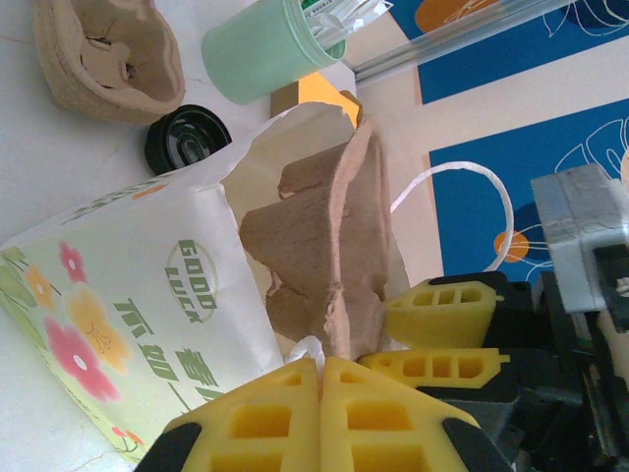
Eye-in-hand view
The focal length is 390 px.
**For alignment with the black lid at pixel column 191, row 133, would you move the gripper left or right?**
Should be left.

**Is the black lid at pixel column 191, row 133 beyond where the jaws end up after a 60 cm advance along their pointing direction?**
No.

